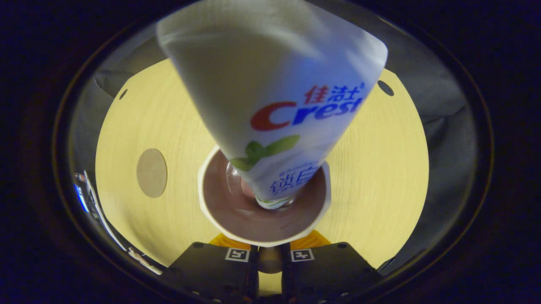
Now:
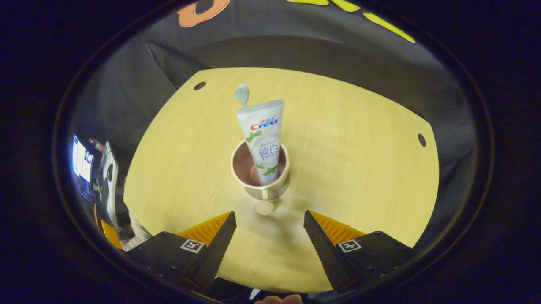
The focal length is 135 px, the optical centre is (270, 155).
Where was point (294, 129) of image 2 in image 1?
[179, 111]
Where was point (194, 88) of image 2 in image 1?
[120, 97]
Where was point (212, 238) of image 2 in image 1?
on the gripper
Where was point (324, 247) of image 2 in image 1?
on the gripper
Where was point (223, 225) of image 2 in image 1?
on the gripper
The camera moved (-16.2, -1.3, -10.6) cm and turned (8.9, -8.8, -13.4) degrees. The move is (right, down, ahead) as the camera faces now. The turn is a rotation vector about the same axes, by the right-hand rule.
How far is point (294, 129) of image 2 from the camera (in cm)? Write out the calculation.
Match in image 1: (179, 111)
Lens distortion: too large to triangulate
Depth: about 31.9 cm
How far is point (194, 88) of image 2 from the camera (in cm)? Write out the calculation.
Match in image 1: (120, 97)
Lens distortion: too large to triangulate
Depth: about 42.4 cm
